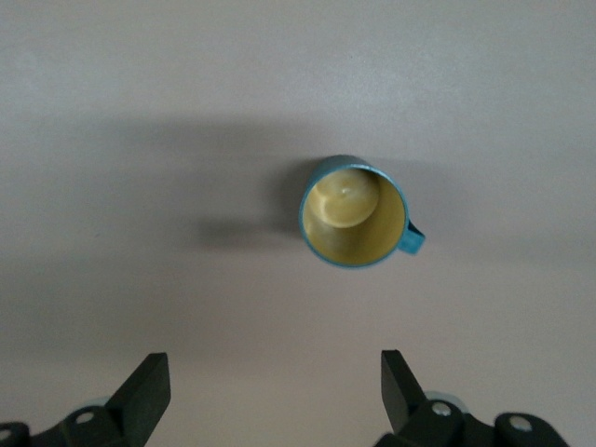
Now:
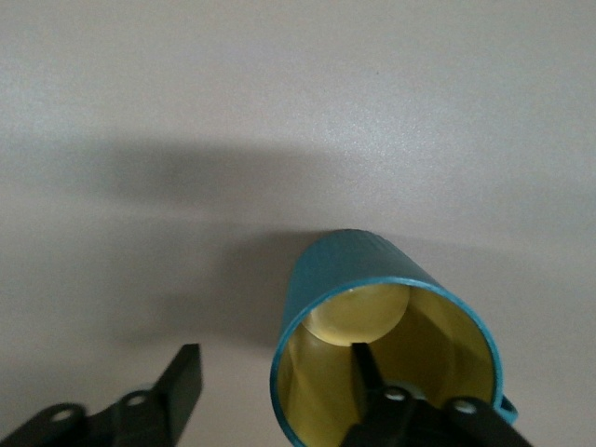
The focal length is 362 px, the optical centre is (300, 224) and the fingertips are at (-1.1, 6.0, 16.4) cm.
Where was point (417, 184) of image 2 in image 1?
[380, 124]
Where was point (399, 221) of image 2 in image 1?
[370, 147]
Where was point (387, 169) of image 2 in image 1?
[361, 116]
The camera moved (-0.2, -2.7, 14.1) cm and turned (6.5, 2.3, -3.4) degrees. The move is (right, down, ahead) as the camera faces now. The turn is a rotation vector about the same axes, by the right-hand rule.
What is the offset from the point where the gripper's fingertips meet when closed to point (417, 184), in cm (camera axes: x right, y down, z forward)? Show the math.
Same point in image 1: (380, 124)
Lens distortion: small
Corrected for the turn = (380, 124) rotated by (-6.5, -2.3, 3.4) degrees = (368, 172)
Parallax in x = 368 - 417 = -49 px
Pixels from centre = 368 - 300 = 68 px
Depth = (focal length · move right - pixels from centre · move ahead) / parallax = (362 · (-0.2) - 68 · 14.1) / (-49) = (-72.4 - 958.8) / (-49) = -1031.2 / (-49) = 21.0 cm
Right of the camera = (x - centre x) · depth / focal length = (417 - 300) · 21.0 / 362 = 6.8 cm
Down from the camera = (y - centre y) · depth / focal length = (184 - 224) · 21.0 / 362 = -2.3 cm
From the fingertips = (right, down, depth) - fingertips = (6.8, -2.3, 21.0) - (-1.1, 6.0, 16.4) = (7.9, -8.3, 4.6) cm
Would the fingertips close on that exact spot? no
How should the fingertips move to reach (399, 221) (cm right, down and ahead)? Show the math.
Same point in image 1: (370, 147)
Lens distortion: small
Corrected for the turn = (370, 147) rotated by (-6.5, -2.3, 3.4) degrees = (357, 193)
Parallax in x = 357 - 399 = -42 px
Pixels from centre = 357 - 300 = 57 px
Depth = (focal length · move right - pixels from centre · move ahead) / parallax = (362 · (-0.2) - 57 · 14.1) / (-42) = (-72.4 - 803.7) / (-42) = -876.1 / (-42) = 20.9 cm
Right of the camera = (x - centre x) · depth / focal length = (399 - 300) · 20.9 / 362 = 5.7 cm
Down from the camera = (y - centre y) · depth / focal length = (221 - 224) · 20.9 / 362 = -0.2 cm
From the fingertips = (right, down, depth) - fingertips = (5.7, -0.2, 20.9) - (-1.1, 6.0, 16.4) = (6.8, -6.2, 4.5) cm
Would the fingertips close on that exact spot? no
